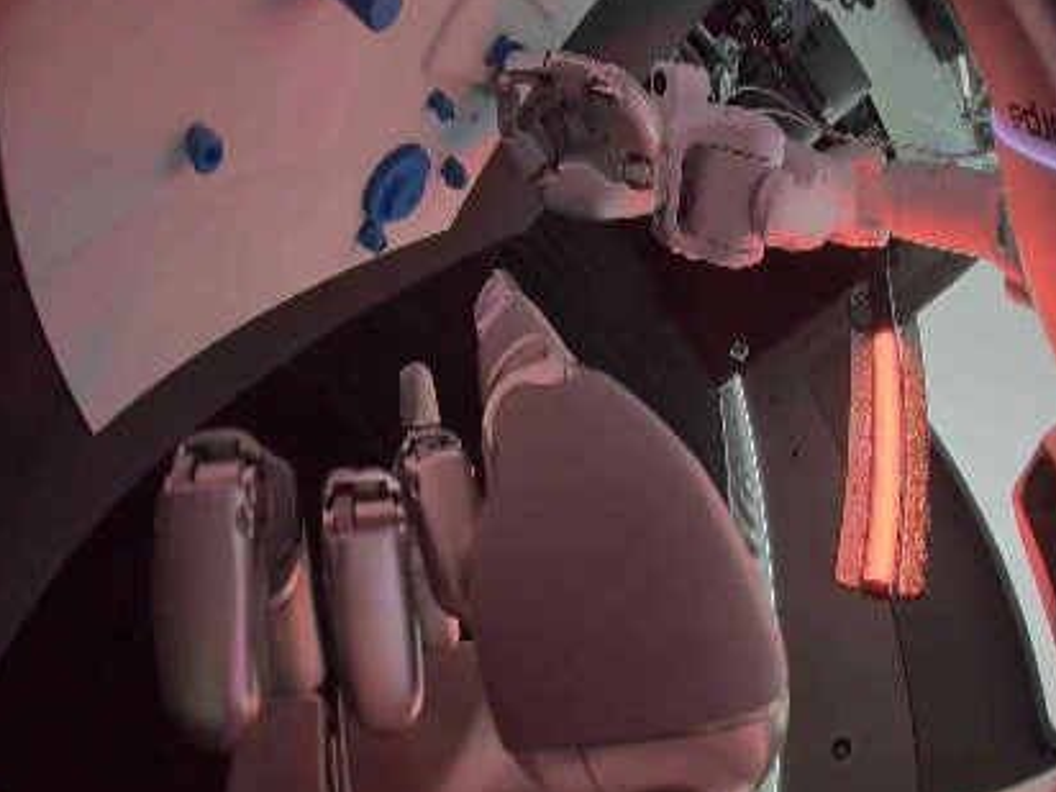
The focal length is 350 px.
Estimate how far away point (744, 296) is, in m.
2.140
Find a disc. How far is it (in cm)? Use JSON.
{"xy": [398, 180], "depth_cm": 22.6}
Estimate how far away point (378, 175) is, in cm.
21.4
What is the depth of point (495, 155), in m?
0.354
